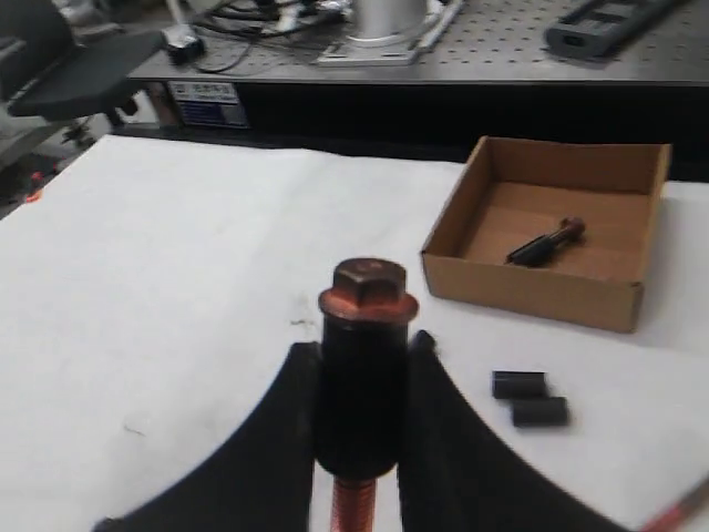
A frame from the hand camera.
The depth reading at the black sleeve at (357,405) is 0.111 metres.
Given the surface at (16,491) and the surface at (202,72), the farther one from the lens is the surface at (202,72).
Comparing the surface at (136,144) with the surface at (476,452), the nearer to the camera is the surface at (476,452).
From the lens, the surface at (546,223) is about 0.471 metres away.
